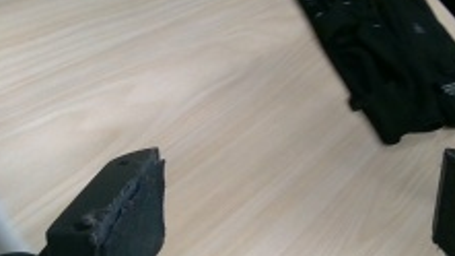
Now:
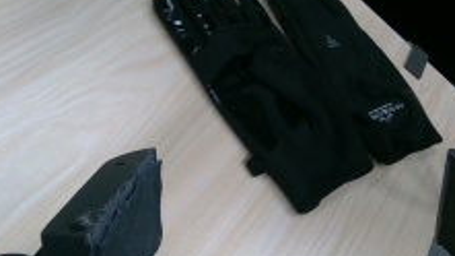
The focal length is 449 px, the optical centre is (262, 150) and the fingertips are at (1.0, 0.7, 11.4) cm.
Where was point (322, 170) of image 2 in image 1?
[405, 116]
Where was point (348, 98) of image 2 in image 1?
[428, 72]
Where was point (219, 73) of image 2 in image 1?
[334, 33]
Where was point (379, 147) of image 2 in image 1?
[450, 112]
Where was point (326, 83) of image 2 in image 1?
[412, 57]
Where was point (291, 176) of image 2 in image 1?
[381, 116]
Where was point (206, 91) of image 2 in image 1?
[323, 45]
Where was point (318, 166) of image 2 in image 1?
[402, 113]
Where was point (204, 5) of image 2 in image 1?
out of view
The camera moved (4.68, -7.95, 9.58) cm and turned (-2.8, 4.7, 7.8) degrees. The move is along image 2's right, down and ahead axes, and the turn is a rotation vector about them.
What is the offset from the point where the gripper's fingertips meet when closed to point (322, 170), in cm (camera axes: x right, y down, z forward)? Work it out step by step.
Same point in image 1: (405, 116)
Lens distortion: small
Corrected for the turn = (405, 116) rotated by (2.8, -4.7, -7.8) degrees = (359, 79)
Shift in y = 79 - 170 = -91 px
Pixels from centre = 79 - 150 = -71 px
Depth = (focal length * move down - pixels from centre * move ahead) / shift = (449 * (-7.95) - (-71) * 9.58) / (-91) = (-3569.55 - (-680.18)) / (-91) = -2889.37 / (-91) = 31.8 cm
Right of the camera = (x - centre x) * depth / focal length = (322 - 262) * 31.8 / 449 = 4.2 cm
Down from the camera = (y - centre y) * depth / focal length = (170 - 150) * 31.8 / 449 = 1.4 cm
From the fingertips = (right, down, depth) - fingertips = (4.2, 1.4, 31.8) - (1.0, 0.7, 11.4) = (3.2, 0.7, 20.4) cm
Would closing now pinch that exact spot? no
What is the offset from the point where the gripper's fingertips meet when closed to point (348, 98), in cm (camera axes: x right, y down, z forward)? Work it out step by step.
Same point in image 1: (428, 72)
Lens distortion: small
Corrected for the turn = (428, 72) rotated by (2.8, -4.7, -7.8) degrees = (376, 32)
Shift in y = 32 - 98 = -66 px
Pixels from centre = 32 - 150 = -118 px
Depth = (focal length * move down - pixels from centre * move ahead) / shift = (449 * (-7.95) - (-118) * 9.58) / (-66) = (-3569.55 - (-1130.44)) / (-66) = -2439.11 / (-66) = 37.0 cm
Right of the camera = (x - centre x) * depth / focal length = (348 - 262) * 37.0 / 449 = 7.1 cm
Down from the camera = (y - centre y) * depth / focal length = (98 - 150) * 37.0 / 449 = -4.3 cm
From the fingertips = (right, down, depth) - fingertips = (7.1, -4.3, 37.0) - (1.0, 0.7, 11.4) = (6.1, -5.0, 25.6) cm
Would closing now pinch that exact spot? no
